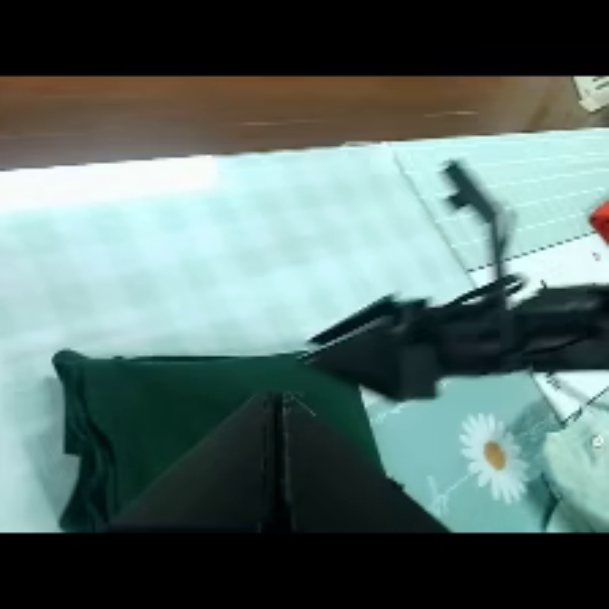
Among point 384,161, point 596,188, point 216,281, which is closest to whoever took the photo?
point 216,281

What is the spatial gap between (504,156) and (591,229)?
9.73 inches

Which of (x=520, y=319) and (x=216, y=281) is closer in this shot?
(x=520, y=319)

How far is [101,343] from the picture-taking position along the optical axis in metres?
0.626

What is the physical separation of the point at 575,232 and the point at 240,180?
0.776m

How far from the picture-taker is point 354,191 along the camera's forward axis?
96.0 centimetres

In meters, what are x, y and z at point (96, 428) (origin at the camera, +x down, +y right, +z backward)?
(0.100, -0.164, -0.572)

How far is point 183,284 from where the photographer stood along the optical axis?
0.712 metres

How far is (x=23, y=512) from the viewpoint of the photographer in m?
0.519

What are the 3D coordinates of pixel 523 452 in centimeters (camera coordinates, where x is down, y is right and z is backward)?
(19.0, 32.9, -89.5)

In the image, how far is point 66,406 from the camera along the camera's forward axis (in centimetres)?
57.4

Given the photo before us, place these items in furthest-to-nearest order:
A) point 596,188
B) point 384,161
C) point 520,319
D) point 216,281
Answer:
1. point 596,188
2. point 384,161
3. point 216,281
4. point 520,319

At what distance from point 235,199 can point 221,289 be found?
0.140 metres

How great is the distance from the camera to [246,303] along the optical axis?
2.454 feet

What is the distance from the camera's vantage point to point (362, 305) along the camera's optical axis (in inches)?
33.65

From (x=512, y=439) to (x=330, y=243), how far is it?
368mm

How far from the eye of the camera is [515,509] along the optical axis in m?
0.832

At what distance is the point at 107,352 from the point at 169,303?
0.310 feet

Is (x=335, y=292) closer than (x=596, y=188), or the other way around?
(x=335, y=292)

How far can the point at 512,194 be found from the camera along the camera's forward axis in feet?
4.011

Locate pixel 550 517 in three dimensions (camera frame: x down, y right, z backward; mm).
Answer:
(267, 350, -856)

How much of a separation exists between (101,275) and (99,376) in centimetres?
11.8

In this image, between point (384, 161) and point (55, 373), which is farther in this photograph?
point (384, 161)
